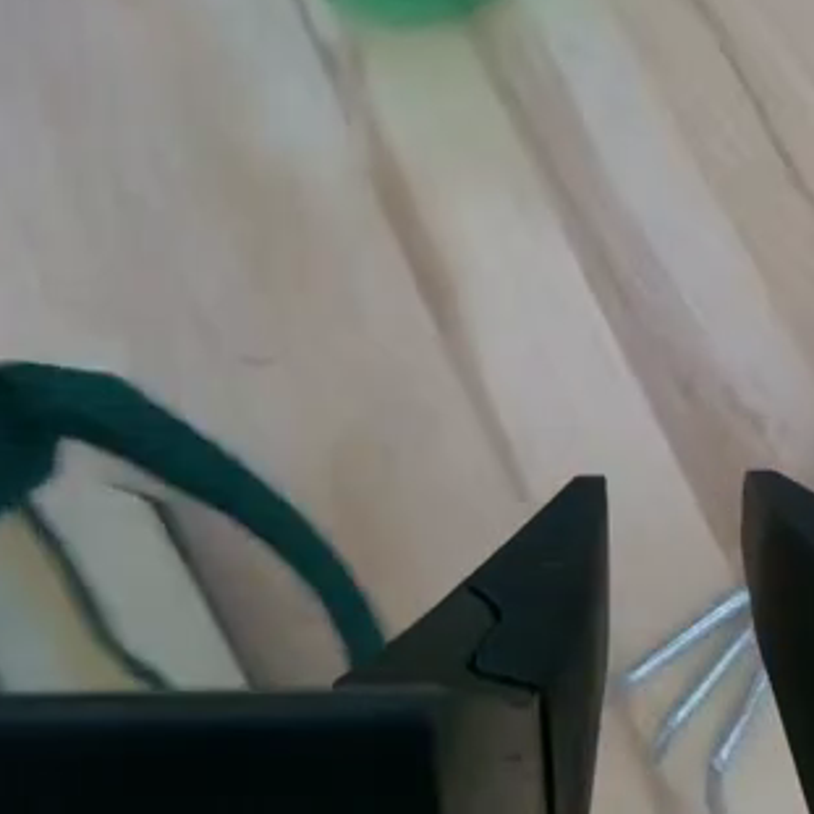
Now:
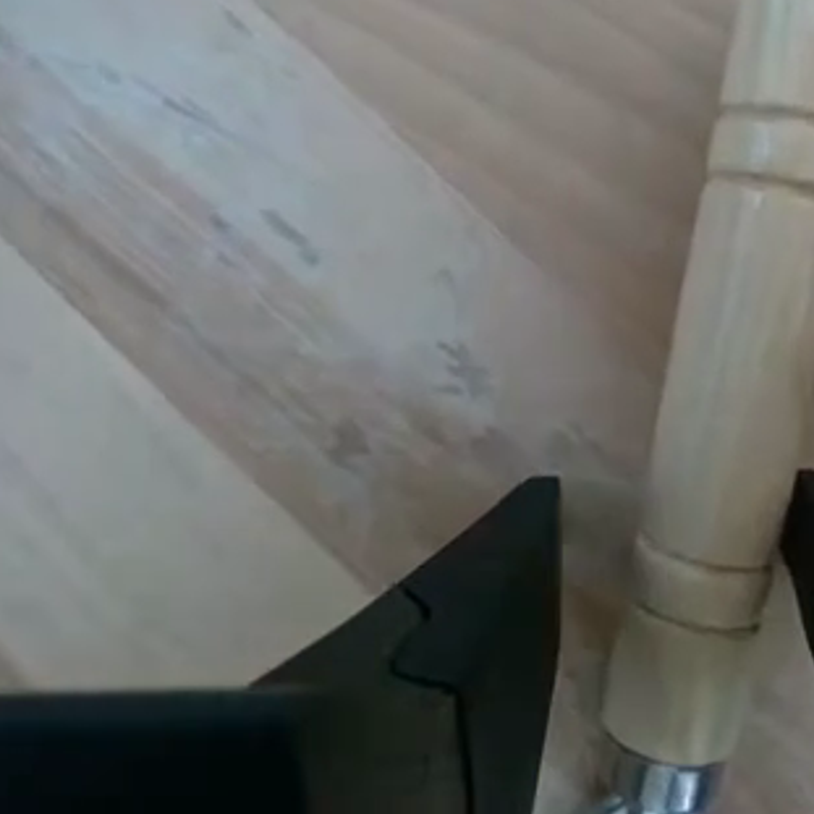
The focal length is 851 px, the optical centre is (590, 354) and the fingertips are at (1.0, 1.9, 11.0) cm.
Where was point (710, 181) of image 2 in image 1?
out of view
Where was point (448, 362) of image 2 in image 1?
[749, 374]
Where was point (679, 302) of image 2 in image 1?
out of view
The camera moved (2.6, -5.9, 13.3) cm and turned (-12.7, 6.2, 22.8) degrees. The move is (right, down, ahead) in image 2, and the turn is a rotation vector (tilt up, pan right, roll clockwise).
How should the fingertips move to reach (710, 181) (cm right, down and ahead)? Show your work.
Match in image 1: out of view, so can't triangulate
Estimated depth ≈ 9.2 cm
Right of the camera = (x − centre x) × depth ÷ focal length = (710 − 590) × 9.2 ÷ 851 = 1.3 cm
Down from the camera = (y − centre y) × depth ÷ focal length = (181 − 354) × 9.2 ÷ 851 = -1.9 cm
From the fingertips = (right, down, depth) − fingertips = (1.3, -1.9, 9.2) − (1.0, 1.9, 11.0) = (0.3, -3.8, -1.8) cm
Between the fingers? no
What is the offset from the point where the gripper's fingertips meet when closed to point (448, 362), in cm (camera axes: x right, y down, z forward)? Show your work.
Match in image 1: (749, 374)
Lens distortion: small
Corrected for the turn = (749, 374) rotated by (12.7, -6.2, -22.8) degrees = (618, 143)
Parallax in y = 143 − 362 = -219 px
Pixels from centre = 143 − 354 = -211 px
Depth = (focal length × move down − pixels from centre × move ahead) ÷ parallax = (851 × (-5.9) − (-211) × 13.3) ÷ (-219) = (-5020.9 − (-2806.3)) ÷ (-219) = -2214.6 ÷ (-219) = 10.1 cm
Right of the camera = (x − centre x) × depth ÷ focal length = (448 − 590) × 10.1 ÷ 851 = -1.7 cm
Down from the camera = (y − centre y) × depth ÷ focal length = (362 − 354) × 10.1 ÷ 851 = 0.1 cm
From the fingertips = (right, down, depth) − fingertips = (-1.7, 0.1, 10.1) − (1.0, 1.9, 11.0) = (-2.7, -1.8, -0.9) cm
Between the fingers? no
